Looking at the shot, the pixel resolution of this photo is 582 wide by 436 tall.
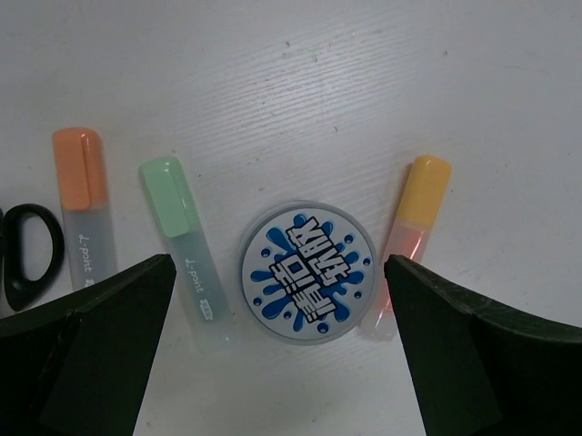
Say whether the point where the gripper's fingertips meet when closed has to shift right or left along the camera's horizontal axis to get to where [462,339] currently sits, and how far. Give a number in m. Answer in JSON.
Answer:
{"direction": "right", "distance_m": 0.047}

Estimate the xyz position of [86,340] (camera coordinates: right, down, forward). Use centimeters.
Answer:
(-5.1, 2.9, 8.8)

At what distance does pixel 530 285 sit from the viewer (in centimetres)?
24.5

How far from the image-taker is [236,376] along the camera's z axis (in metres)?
0.223

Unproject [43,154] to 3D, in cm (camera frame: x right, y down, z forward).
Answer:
(-14.2, -3.9, 20.0)

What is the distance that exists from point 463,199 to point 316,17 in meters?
0.148

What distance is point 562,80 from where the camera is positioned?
23.8cm

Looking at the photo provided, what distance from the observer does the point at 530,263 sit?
0.800 feet

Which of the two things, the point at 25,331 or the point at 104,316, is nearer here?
the point at 25,331

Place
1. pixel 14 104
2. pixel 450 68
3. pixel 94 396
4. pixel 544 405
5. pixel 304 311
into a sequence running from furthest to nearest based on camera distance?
pixel 450 68 > pixel 14 104 > pixel 304 311 > pixel 94 396 > pixel 544 405

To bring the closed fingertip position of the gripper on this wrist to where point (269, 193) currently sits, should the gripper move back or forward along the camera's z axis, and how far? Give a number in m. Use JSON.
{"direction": "forward", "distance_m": 0.068}

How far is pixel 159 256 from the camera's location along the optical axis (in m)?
0.140

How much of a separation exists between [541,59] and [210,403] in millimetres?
312

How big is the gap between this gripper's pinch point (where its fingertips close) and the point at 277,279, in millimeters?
8

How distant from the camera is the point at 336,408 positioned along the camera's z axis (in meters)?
0.233

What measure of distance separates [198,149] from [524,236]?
0.732ft

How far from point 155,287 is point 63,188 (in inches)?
4.20

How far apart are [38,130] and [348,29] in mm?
191

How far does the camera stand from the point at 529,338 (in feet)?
0.203

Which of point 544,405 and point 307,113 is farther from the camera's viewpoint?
point 307,113

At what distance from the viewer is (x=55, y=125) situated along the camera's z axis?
20.0cm

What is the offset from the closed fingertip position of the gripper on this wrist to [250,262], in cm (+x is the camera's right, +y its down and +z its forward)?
(-1.2, 0.1, 0.1)

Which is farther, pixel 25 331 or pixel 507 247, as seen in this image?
pixel 507 247

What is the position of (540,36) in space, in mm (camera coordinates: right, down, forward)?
(164, -124, 234)

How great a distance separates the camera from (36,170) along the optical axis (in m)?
0.200

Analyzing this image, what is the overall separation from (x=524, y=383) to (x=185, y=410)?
8.30 inches

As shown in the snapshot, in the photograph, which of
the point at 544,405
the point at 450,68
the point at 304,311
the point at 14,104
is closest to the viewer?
the point at 544,405
